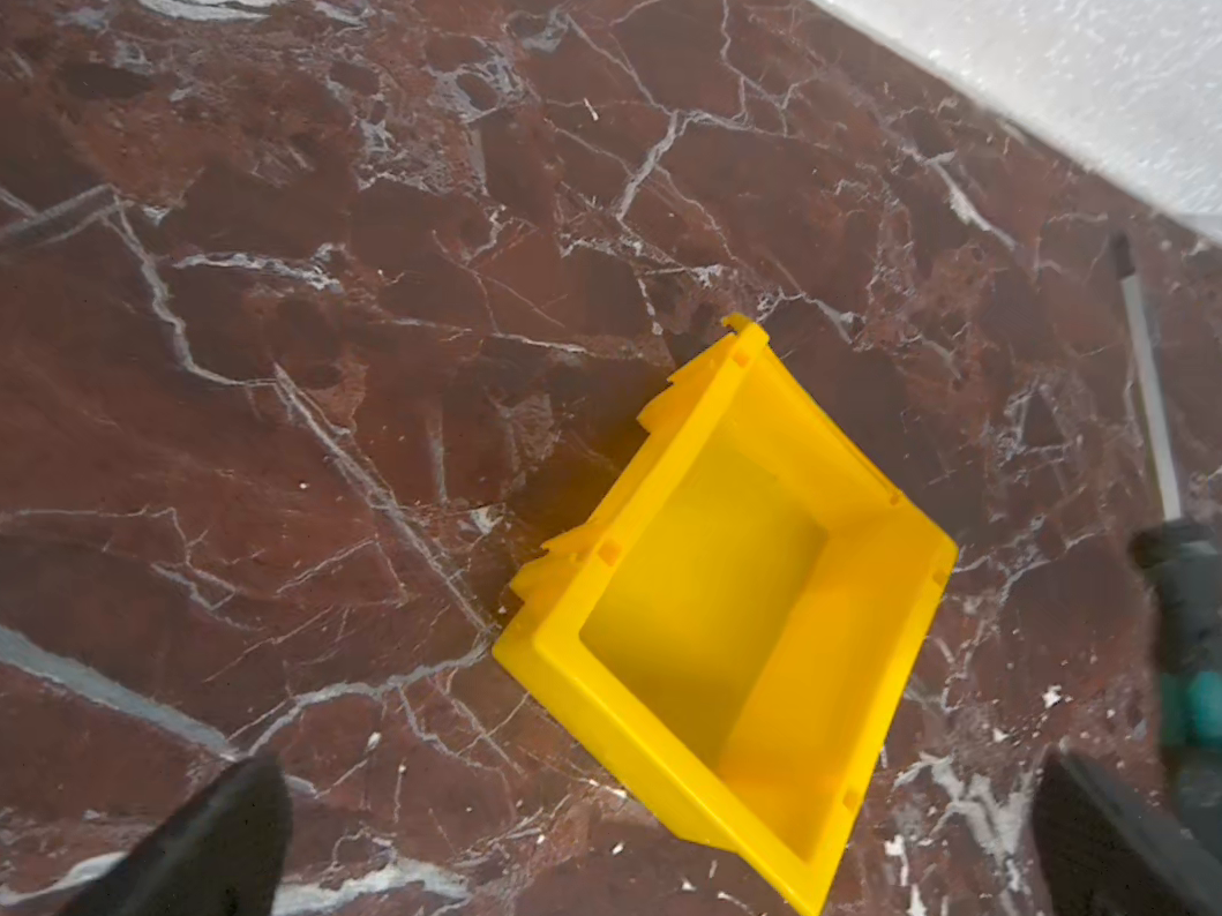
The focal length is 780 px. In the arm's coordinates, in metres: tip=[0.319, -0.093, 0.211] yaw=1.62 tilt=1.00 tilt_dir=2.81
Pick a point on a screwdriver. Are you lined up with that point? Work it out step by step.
Screwdriver: at (1206, 673)
Where the gripper would land if lowered straight down: (338, 772)
Gap right in the image ≈ 0.177 m
Gap up in the image ≈ 0.022 m
Image right, in the arm's axes = (cos(yaw), sin(yaw)) = (cos(1.62), sin(1.62)) = (-0.049, 0.999)
Image up, in the arm's axes = (-sin(yaw), cos(yaw)) = (-0.999, -0.049)
Move = gap right × image right + gap up × image up = 0.177 × (-0.049, 0.999) + 0.022 × (-0.999, -0.049) = (-0.031, 0.176) m
Goal = tip + move = (0.319, -0.093) + (-0.031, 0.176) = (0.288, 0.083) m
Distance to move = √((-0.031)² + 0.176²) = 0.179 m
Lined up (within 0.02 m)? 0.179 ≥ 0.02, so no
